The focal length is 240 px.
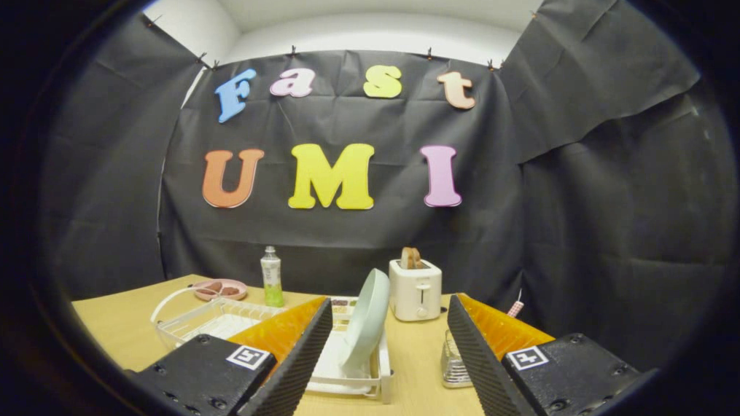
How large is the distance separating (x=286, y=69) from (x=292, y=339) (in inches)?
51.98

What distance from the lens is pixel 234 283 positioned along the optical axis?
28.68 inches

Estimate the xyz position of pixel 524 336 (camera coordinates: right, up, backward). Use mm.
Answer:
(69, -69, -74)

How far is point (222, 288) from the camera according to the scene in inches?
26.12

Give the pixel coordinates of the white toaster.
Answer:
[415, 291]

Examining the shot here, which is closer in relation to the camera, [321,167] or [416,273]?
[416,273]

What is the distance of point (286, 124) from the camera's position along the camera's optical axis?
3.075ft

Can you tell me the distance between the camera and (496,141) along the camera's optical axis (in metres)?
0.97

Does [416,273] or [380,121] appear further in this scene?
[380,121]

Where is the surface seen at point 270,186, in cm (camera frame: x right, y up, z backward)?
(-41.1, 10.2, -90.6)

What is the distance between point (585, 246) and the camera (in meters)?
0.52

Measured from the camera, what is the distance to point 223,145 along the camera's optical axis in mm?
901

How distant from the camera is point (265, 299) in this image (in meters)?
0.62

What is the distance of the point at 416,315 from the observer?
54.2 centimetres

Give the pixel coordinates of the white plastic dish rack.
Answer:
(353, 383)

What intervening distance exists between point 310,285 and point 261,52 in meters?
1.48

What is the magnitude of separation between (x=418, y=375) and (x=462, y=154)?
0.95 metres

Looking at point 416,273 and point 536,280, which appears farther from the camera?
point 536,280

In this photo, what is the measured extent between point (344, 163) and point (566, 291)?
3.436 feet
